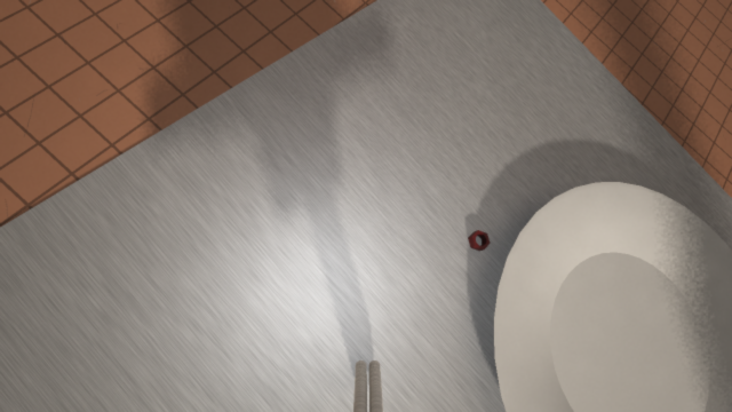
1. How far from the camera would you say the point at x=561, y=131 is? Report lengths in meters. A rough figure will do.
0.23 m
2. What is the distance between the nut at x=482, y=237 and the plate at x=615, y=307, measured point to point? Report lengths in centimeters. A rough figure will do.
9 cm
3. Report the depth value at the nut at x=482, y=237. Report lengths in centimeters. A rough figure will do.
19 cm
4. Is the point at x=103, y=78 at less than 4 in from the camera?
No
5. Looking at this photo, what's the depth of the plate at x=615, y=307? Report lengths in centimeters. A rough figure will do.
20 cm
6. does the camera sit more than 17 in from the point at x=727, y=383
No
